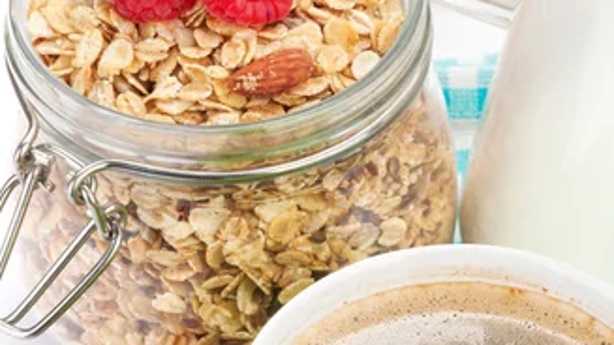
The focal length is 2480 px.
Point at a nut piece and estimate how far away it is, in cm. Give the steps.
Position in the image: (273, 72)
Endpoints: (228, 87), (312, 59)
Span in pixels = √((312 - 228)² + (87 - 59)²) = 89 px
Physical span ≈ 2.1 cm
Distance = focal length × physical span / span in pixels = 2480 × 2.1 / 89 = 58.5 cm
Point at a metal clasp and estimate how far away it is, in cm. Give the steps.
Position in the image: (25, 192)
Endpoints: (2, 330), (79, 167)
Span in pixels = √((79 - 2)² + (330 - 167)²) = 180 px
Physical span ≈ 4.3 cm
Distance = focal length × physical span / span in pixels = 2480 × 4.3 / 180 = 59.2 cm
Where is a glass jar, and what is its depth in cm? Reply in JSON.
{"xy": [207, 192], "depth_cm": 58.3}
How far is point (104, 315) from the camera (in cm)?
61.9
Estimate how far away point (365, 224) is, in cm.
59.9
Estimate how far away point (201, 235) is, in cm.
58.7
